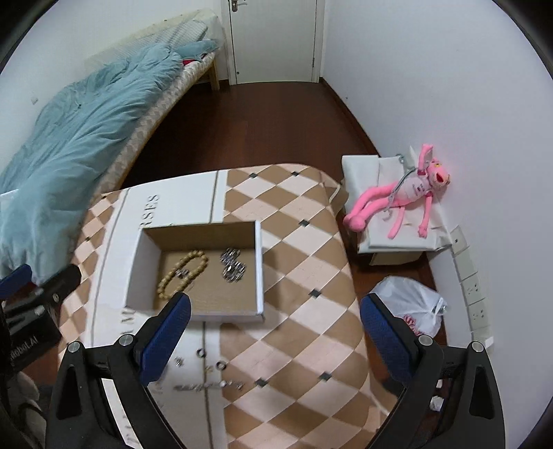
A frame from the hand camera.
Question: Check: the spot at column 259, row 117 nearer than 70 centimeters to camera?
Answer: no

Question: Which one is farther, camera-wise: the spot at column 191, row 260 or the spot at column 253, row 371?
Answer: the spot at column 191, row 260

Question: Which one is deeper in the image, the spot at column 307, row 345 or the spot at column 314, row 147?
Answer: the spot at column 314, row 147

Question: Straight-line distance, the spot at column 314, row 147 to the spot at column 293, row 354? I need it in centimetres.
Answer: 116 centimeters

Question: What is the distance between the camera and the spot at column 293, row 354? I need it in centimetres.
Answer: 25 centimeters

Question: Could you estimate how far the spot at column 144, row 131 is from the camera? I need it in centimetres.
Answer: 62 centimeters

